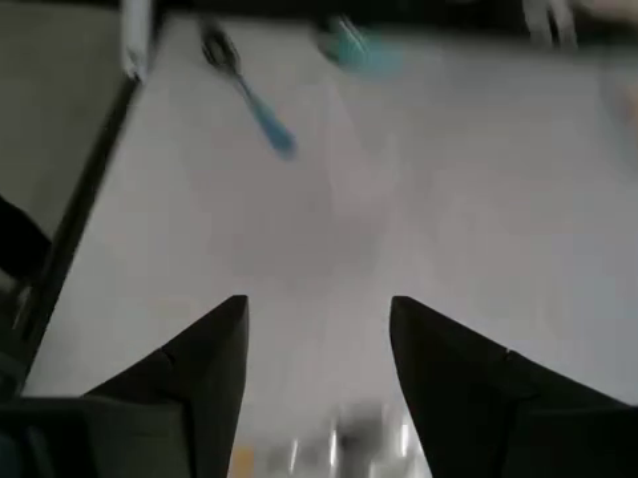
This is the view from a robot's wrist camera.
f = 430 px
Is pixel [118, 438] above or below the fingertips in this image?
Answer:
Below
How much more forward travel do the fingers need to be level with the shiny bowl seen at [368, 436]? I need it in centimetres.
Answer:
Roughly 10.4 cm
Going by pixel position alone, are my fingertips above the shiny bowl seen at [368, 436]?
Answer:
Yes
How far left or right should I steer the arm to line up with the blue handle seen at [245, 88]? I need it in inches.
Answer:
1.7 in to the left
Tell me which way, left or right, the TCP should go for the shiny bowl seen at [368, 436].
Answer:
Right
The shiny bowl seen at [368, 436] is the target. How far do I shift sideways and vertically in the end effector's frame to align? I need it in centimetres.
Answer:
4.4 cm to the right, then 14.3 cm down
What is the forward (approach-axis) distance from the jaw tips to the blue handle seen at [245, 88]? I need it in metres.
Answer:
Roughly 0.347 m
